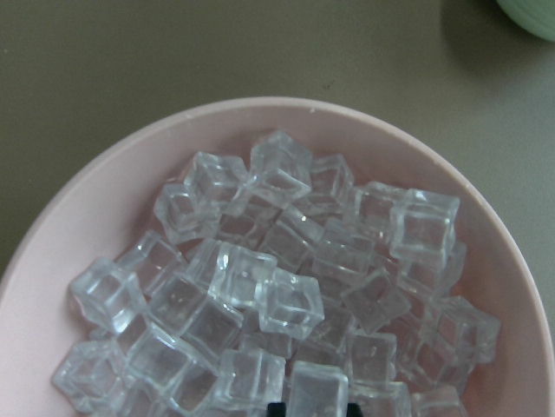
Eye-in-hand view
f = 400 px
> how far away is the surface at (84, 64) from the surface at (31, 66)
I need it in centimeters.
approx. 3.3cm
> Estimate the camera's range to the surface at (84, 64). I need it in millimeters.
approx. 256mm
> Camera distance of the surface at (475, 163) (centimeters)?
approx. 26.1cm
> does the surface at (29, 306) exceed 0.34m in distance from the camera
nope
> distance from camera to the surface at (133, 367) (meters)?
approx. 0.177m
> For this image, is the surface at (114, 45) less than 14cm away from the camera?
nope
